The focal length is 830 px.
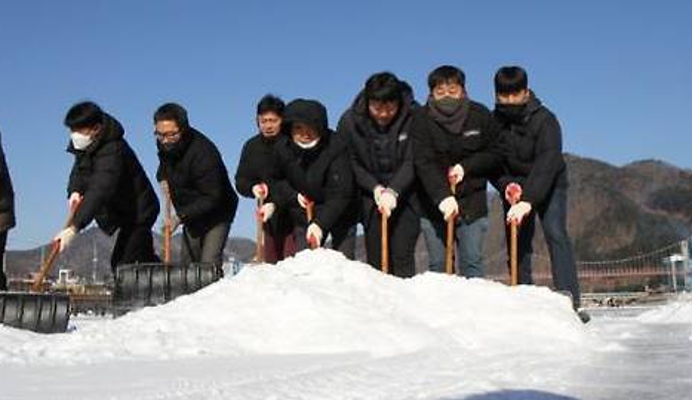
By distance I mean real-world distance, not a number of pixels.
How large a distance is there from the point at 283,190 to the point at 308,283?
7.22ft

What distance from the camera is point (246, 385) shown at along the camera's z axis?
8.58 feet

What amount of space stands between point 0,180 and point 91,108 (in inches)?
36.6

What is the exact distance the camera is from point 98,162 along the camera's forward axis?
6.26 m

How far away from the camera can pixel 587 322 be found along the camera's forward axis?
6.64 meters

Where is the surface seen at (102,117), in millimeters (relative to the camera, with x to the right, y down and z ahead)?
(-1893, -641, 6450)

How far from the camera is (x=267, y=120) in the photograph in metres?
6.83

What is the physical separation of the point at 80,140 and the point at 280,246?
6.80 ft

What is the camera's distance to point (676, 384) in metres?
2.78

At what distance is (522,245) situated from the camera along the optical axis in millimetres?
6537

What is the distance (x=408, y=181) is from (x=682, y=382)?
3.70 meters

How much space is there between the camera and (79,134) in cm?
640

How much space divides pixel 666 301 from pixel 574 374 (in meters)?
56.5

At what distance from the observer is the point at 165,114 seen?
22.3 ft

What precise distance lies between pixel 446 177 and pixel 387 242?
2.29ft

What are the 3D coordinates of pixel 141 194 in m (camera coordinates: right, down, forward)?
(-1.66, -0.04, 6.76)

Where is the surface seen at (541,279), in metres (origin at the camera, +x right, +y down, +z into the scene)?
(16.57, 6.71, 70.84)

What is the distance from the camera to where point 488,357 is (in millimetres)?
3551
